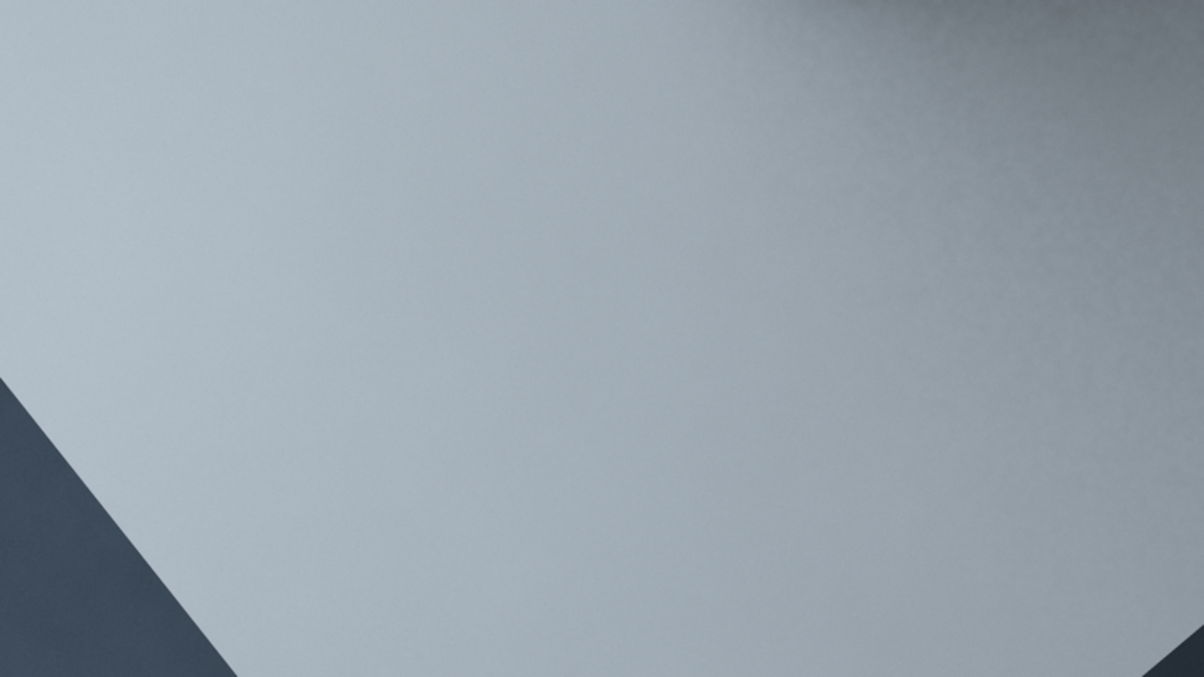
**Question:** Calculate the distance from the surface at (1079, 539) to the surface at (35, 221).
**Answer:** Approximately 17.7 cm.

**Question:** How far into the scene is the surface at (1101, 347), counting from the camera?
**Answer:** Somewhere near 40.7 cm.

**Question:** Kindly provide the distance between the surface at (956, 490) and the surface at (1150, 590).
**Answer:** 3.5 cm or so.

